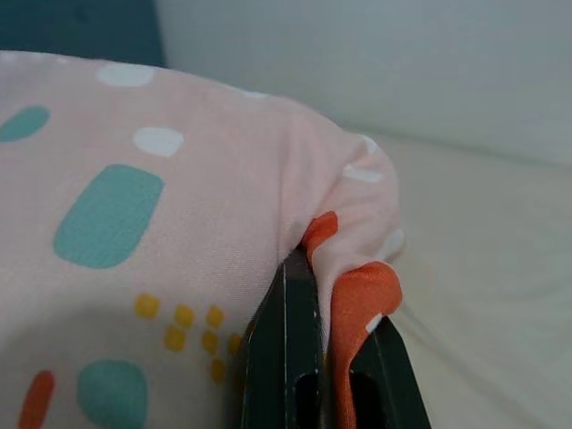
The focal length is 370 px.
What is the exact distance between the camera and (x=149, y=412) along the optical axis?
66 millimetres

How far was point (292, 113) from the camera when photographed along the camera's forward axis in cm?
12.5

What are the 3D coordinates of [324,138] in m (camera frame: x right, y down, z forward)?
(0.013, -0.025, 0.122)

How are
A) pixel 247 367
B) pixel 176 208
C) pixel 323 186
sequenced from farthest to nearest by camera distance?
pixel 323 186, pixel 176 208, pixel 247 367

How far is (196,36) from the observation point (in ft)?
2.652

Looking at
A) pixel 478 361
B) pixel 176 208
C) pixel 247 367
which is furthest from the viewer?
pixel 478 361

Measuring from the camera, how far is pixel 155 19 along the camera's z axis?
784 mm

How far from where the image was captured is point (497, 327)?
1.444ft

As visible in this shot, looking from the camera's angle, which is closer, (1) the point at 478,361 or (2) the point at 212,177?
(2) the point at 212,177

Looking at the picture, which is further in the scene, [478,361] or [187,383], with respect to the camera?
[478,361]

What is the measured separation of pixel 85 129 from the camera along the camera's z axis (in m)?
0.099

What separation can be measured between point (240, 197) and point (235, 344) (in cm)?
3.8

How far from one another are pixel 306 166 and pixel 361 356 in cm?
6.1

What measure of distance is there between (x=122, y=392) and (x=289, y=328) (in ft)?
0.105

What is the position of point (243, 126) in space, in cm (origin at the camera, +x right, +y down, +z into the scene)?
(-1.3, -2.8, 11.5)

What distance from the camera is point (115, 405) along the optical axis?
6.5 cm

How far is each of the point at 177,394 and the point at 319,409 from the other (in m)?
0.026

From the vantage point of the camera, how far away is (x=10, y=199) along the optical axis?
80 mm

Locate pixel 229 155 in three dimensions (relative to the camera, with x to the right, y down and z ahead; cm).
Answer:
(-1.6, -1.7, 10.6)

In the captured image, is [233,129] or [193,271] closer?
[193,271]

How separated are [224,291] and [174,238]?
1.6 centimetres

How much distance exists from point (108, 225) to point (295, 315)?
0.145 ft

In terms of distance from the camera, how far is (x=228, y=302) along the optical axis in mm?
80
